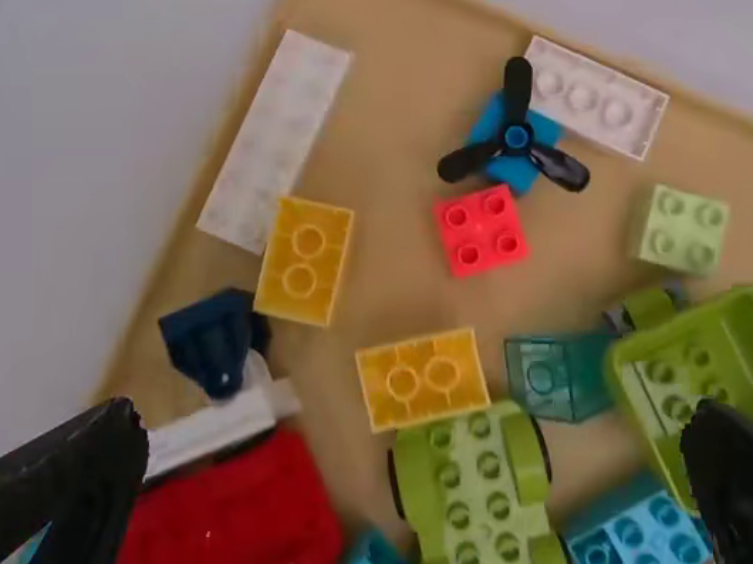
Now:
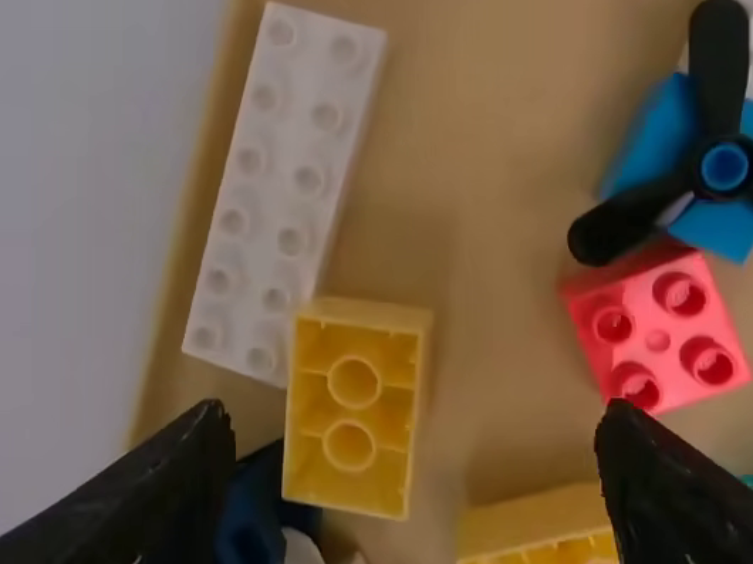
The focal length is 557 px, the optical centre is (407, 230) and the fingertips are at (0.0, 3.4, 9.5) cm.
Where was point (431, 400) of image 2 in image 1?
[350, 274]
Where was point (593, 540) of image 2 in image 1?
[435, 344]
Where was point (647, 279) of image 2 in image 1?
[476, 195]
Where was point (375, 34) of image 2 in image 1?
[347, 55]
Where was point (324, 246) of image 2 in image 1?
[300, 165]
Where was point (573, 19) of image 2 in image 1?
[453, 63]
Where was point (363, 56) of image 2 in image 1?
[338, 64]
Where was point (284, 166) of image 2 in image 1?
[284, 117]
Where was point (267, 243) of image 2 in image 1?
[265, 160]
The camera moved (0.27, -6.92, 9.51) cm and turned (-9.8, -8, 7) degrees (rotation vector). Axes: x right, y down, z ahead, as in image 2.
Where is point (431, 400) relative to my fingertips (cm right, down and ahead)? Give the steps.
In image 1: (350, 274)
Lens distortion: small
Without the rotation = (350, 274) rotated by (9.8, 8, -7) degrees = (428, 180)
Shift in y = 180 − 400 = -220 px
Pixels from centre = 180 − 230 = -50 px
Depth = (focal length × move down − pixels from centre × move ahead) ÷ shift = (557 × (-6.92) − (-50) × 9.51) ÷ (-220) = (-3854.44 − (-475.5)) ÷ (-220) = -3378.94 ÷ (-220) = 15.4 cm
Right of the camera = (x − centre x) × depth ÷ focal length = (431 − 407) × 15.4 ÷ 557 = 0.7 cm
Down from the camera = (y − centre y) × depth ÷ focal length = (400 − 230) × 15.4 ÷ 557 = 4.7 cm
From the fingertips = (right, down, depth) − fingertips = (0.7, 4.7, 15.4) − (0.0, 3.4, 9.5) = (0.7, 1.3, 5.9) cm
Between the fingers? no
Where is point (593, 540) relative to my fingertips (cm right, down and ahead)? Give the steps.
In image 1: (435, 344)
Lens distortion: small
Without the rotation = (435, 344) rotated by (9.8, 8, -7) degrees = (521, 239)
Shift in y = 239 − 540 = -301 px
Pixels from centre = 239 − 230 = 9 px
Depth = (focal length × move down − pixels from centre × move ahead) ÷ shift = (557 × (-6.92) − 9 × 9.51) ÷ (-301) = (-3854.44 − 85.59) ÷ (-301) = -3940.03 ÷ (-301) = 13.1 cm
Right of the camera = (x − centre x) × depth ÷ focal length = (593 − 407) × 13.1 ÷ 557 = 4.4 cm
Down from the camera = (y − centre y) × depth ÷ focal length = (540 − 230) × 13.1 ÷ 557 = 7.3 cm
From the fingertips = (right, down, depth) − fingertips = (4.4, 7.3, 13.1) − (0.0, 3.4, 9.5) = (4.4, 3.9, 3.6) cm
Between the fingers? no
